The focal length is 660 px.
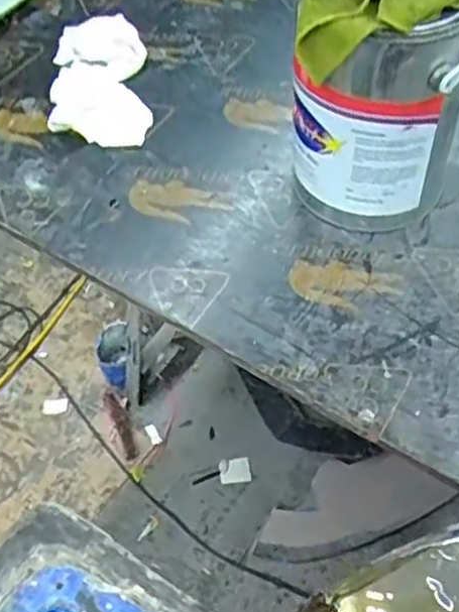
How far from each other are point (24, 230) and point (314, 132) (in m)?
0.309

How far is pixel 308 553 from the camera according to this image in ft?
4.258

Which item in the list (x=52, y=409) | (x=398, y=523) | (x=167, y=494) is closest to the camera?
(x=398, y=523)

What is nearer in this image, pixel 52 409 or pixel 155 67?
pixel 155 67

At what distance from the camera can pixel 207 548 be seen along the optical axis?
52.81 inches

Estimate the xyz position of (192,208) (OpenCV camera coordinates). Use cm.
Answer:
(-3.6, -9.9, 72.4)

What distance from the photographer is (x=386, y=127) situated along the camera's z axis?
59.4cm

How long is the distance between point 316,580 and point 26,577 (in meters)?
0.885

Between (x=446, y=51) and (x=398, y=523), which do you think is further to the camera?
(x=398, y=523)

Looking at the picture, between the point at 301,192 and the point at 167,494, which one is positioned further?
the point at 167,494

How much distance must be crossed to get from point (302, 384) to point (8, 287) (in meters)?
1.411

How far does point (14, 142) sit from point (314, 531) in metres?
0.910

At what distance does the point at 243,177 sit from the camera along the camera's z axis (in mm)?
754

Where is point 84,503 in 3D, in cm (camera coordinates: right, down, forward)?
(-31.4, 43.3, 144.6)

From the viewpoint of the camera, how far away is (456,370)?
575mm

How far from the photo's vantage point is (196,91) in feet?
2.800

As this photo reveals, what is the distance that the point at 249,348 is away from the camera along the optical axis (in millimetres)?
611

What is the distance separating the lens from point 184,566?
1318 mm

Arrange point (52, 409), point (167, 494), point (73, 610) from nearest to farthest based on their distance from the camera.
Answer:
point (73, 610) < point (167, 494) < point (52, 409)

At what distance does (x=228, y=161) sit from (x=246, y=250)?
13.2 cm

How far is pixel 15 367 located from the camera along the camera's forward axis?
166.1 cm

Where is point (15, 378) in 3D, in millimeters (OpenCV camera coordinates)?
(-505, 181, 1650)

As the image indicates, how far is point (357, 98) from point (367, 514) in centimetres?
95.7
